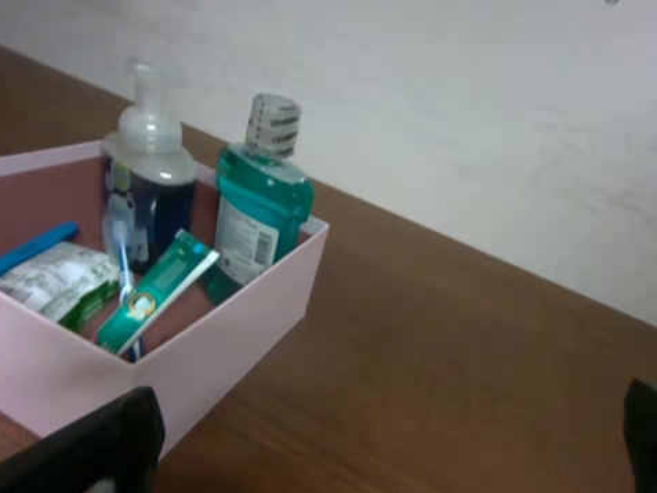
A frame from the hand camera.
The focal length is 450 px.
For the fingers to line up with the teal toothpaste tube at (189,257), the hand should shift fourteen centimetres to the left.
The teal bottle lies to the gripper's left.
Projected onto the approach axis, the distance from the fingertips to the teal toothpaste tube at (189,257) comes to twenty-two centimetres.
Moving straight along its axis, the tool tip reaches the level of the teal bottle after twenty-one centimetres.
